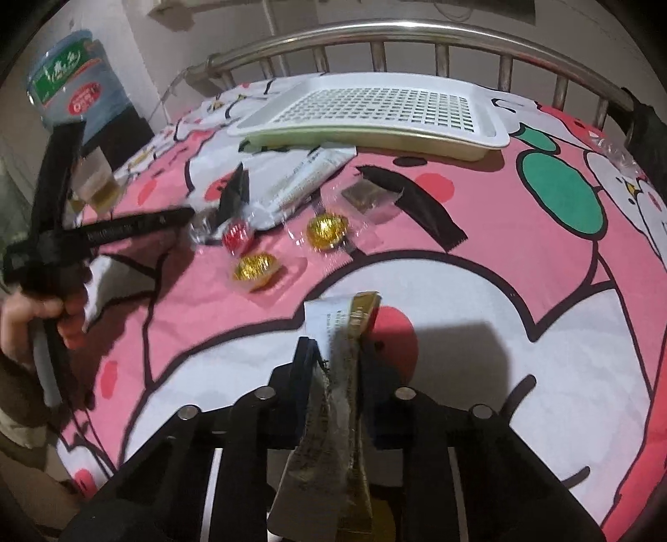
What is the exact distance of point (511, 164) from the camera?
7.76 inches

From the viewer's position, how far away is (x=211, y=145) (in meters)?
0.315

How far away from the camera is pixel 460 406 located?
0.104m

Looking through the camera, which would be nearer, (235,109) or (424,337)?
(424,337)

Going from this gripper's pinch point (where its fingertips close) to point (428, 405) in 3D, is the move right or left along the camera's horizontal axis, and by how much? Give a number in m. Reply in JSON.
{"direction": "right", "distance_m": 0.029}

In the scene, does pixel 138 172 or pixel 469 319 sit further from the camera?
pixel 138 172

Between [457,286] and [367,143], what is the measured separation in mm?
169

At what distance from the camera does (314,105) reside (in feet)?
1.036

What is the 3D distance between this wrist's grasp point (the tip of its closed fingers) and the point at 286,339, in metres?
0.029

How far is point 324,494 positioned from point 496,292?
0.140 meters

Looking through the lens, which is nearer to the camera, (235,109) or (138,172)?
(138,172)

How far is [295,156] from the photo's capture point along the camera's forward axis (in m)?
0.251

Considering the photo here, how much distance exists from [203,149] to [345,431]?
1.282ft

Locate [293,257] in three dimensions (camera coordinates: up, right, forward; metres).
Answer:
(0.014, -0.026, 0.173)

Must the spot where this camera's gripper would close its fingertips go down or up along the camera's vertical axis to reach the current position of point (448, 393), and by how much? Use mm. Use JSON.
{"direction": "down", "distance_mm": 21}

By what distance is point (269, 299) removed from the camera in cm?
15.8

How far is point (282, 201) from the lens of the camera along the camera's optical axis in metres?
0.193

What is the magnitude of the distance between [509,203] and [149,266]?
325 millimetres

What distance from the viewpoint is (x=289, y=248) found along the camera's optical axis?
17.8 centimetres

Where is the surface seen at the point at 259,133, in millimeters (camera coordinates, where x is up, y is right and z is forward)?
(158, -77, 239)

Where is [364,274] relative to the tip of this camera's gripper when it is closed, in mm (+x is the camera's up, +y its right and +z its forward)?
(39, 19, 27)

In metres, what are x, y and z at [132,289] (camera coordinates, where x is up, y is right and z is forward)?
(-0.010, -0.186, 0.187)

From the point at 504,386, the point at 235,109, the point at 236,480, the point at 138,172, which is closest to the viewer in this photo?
the point at 236,480

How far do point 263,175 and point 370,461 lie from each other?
254 mm

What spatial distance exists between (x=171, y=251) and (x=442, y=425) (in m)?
0.237

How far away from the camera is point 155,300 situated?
0.574 ft

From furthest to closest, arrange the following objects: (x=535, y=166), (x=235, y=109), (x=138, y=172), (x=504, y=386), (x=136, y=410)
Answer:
(x=235, y=109) > (x=138, y=172) > (x=535, y=166) > (x=136, y=410) > (x=504, y=386)
